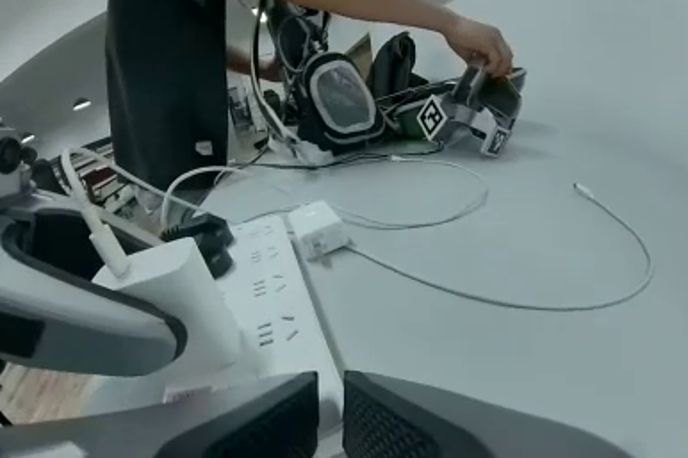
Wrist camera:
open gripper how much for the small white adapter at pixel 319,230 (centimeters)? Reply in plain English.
Somewhere near 4.3 centimetres.
